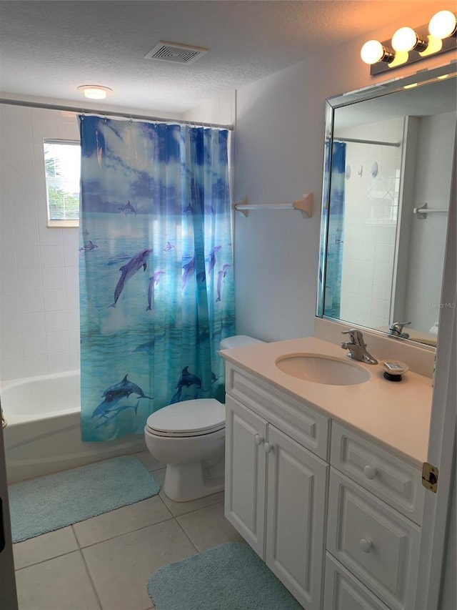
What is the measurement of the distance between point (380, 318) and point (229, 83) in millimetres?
1674

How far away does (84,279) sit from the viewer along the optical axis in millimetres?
2658

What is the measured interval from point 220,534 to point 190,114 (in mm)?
2883

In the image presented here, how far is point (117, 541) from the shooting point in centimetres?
219

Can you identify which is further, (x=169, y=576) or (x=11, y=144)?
(x=11, y=144)

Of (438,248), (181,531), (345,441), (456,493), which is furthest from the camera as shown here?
(181,531)

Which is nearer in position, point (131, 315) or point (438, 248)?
point (438, 248)

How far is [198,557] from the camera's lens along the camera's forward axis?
2074 millimetres

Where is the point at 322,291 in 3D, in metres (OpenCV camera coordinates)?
(0.47, -0.07, 2.31)

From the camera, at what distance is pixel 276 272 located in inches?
106

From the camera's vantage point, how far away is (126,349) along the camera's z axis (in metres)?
2.84

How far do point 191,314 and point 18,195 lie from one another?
1.49 meters

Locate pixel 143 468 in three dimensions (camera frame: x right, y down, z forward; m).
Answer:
(-0.52, 1.00, 2.82)

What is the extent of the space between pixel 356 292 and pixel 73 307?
89.5 inches

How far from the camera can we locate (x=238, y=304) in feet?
10.3

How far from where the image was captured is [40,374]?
348cm

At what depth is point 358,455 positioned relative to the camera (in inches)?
54.3

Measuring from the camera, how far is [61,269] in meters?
3.45

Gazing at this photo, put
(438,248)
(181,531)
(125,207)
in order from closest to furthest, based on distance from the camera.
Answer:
1. (438,248)
2. (181,531)
3. (125,207)

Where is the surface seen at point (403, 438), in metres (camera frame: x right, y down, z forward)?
(0.48, 0.37, 1.27)

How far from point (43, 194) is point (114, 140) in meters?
0.98

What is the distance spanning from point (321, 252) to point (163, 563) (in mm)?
1612

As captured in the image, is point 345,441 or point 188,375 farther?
point 188,375
